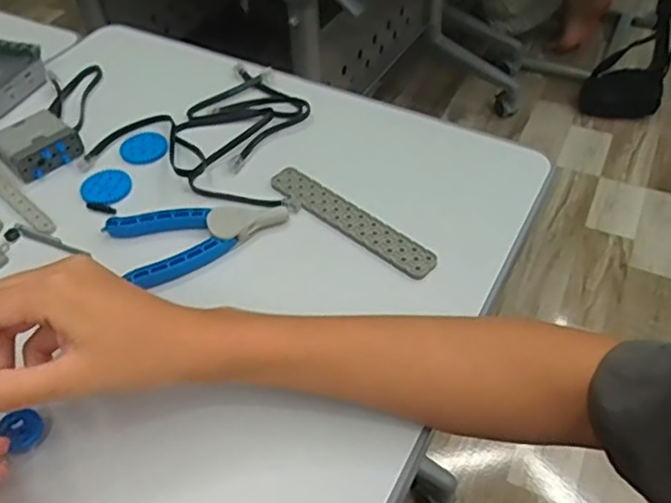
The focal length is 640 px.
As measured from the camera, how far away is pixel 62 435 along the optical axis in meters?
0.375

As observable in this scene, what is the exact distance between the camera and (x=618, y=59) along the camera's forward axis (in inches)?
61.79

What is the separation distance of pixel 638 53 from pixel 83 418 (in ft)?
5.069

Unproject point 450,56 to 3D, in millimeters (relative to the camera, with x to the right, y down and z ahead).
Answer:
(277, -469, 1551)

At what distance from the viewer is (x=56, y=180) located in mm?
518

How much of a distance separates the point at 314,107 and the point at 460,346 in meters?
0.303

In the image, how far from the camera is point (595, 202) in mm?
1379

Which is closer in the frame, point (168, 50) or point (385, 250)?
point (385, 250)

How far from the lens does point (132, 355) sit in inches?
12.64

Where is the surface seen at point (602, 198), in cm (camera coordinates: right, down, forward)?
(57.2, -11.5, 138.0)

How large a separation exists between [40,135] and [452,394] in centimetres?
39.0

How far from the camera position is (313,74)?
3.453 ft

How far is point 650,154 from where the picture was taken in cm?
143.8

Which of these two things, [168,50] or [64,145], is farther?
[168,50]

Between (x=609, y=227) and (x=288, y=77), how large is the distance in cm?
94.8

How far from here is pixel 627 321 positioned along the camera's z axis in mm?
1176

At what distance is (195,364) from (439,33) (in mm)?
1355

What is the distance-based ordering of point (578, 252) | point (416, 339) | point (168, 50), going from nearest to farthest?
point (416, 339), point (168, 50), point (578, 252)

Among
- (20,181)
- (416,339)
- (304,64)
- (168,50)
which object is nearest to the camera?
(416,339)

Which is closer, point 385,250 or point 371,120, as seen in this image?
point 385,250

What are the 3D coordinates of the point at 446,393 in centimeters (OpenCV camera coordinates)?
(5.9, 7.6, 34.5)

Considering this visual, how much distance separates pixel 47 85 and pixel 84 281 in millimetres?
351

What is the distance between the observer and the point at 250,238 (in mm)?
492
